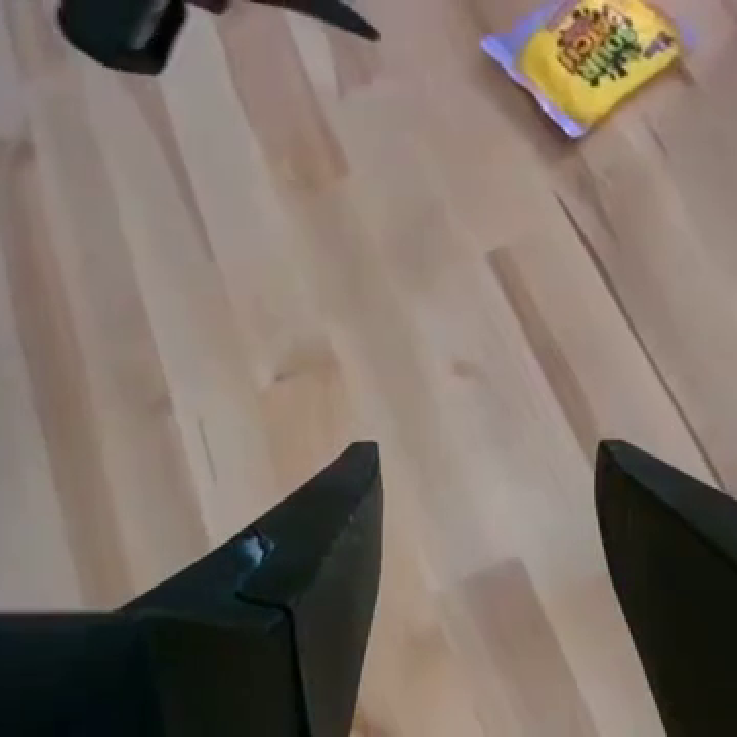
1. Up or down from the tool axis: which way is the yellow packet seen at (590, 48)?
In the tool frame, the vertical direction toward the yellow packet seen at (590, 48) is up.
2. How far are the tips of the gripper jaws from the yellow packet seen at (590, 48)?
The gap between the jaw tips and the yellow packet seen at (590, 48) is about 0.287 meters.
